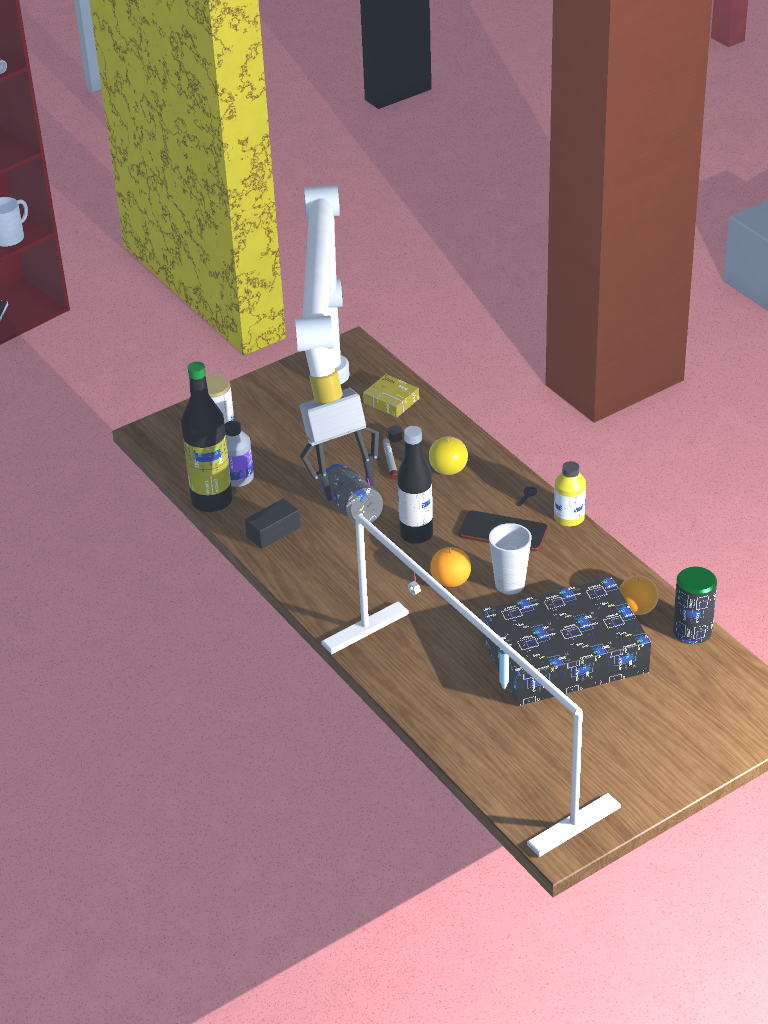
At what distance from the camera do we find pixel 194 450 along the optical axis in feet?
11.915

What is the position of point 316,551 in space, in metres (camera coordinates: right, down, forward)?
(-0.120, 0.070, 3.628)

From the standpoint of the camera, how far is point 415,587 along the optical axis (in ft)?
10.568

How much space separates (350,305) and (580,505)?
191.2cm

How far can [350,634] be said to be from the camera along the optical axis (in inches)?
135.66

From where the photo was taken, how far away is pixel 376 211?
5.762 metres

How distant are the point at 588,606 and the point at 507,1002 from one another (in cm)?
80.9

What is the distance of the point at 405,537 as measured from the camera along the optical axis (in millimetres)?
3634

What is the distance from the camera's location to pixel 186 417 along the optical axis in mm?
3605

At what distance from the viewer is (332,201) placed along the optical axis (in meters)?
3.626

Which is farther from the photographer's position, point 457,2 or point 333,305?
point 457,2

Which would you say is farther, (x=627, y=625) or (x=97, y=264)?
(x=97, y=264)

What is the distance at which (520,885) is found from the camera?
154.06 inches

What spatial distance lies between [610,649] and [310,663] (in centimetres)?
120.6

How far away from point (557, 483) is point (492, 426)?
139.2 cm

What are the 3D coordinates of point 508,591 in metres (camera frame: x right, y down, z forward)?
(0.215, 0.137, 3.519)

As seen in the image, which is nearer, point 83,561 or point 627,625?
point 627,625
